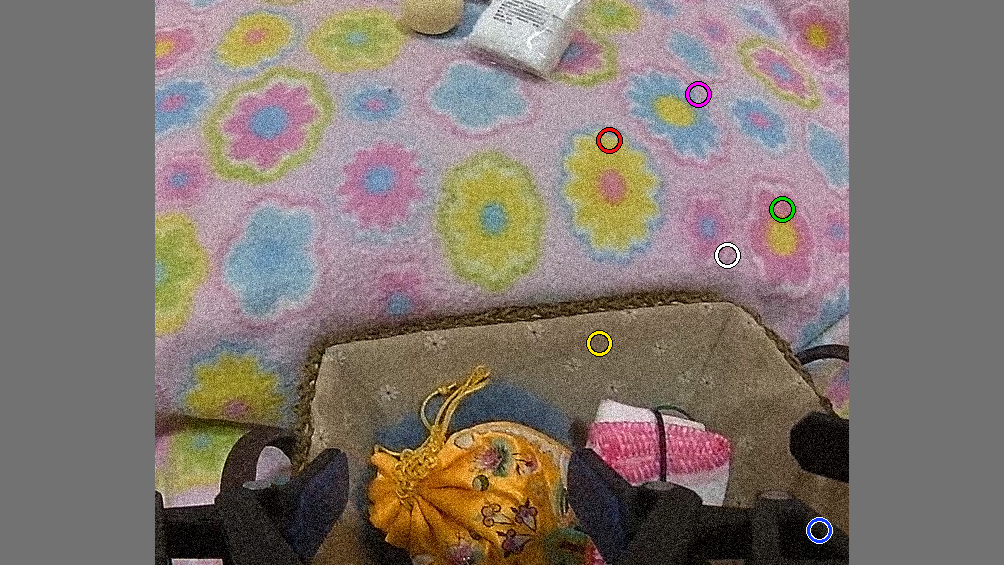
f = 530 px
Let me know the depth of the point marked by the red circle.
The depth of the point marked by the red circle is 26.8 cm.

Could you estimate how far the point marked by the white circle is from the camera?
The z-distance from the camera to the point marked by the white circle is 26.3 cm.

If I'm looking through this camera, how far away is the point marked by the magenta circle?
The point marked by the magenta circle lies at roughly 31.3 cm from the camera.

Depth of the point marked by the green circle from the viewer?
The depth of the point marked by the green circle is 28.0 cm.

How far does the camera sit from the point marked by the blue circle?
The range from the camera to the point marked by the blue circle is 7.2 cm.

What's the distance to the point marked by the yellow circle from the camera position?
Looking through the camera, the point marked by the yellow circle is about 25.4 cm away.

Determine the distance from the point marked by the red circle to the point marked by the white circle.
In the real scene, the point marked by the red circle and the point marked by the white circle are separated by 8.6 cm, point to point.

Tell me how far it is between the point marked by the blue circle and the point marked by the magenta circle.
The point marked by the blue circle and the point marked by the magenta circle are 30.1 cm apart.

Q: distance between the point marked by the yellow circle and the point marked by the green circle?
The estimated distance from the point marked by the green circle to the point marked by the yellow circle is 14.2 cm.

